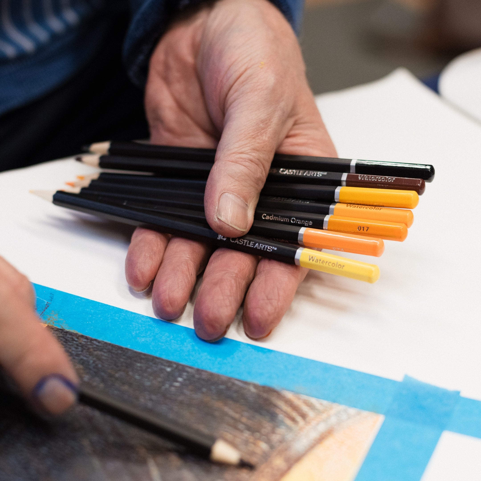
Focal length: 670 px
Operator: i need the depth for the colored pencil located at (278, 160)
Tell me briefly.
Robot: 33.1 cm, roughly.
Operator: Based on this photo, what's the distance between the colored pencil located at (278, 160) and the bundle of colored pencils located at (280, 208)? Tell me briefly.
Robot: It's about 2.9 cm.
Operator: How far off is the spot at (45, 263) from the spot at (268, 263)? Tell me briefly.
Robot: That's roughly 10.8 cm.
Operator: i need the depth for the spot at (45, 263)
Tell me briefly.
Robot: Roughly 32.3 cm.
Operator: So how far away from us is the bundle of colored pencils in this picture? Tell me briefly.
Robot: Roughly 31.4 cm from the viewpoint.
